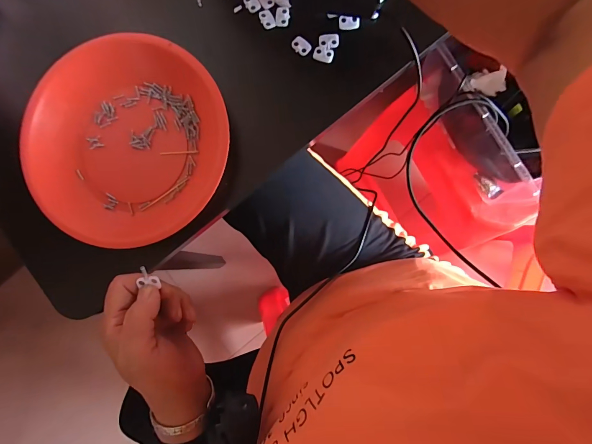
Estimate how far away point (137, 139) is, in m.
0.294
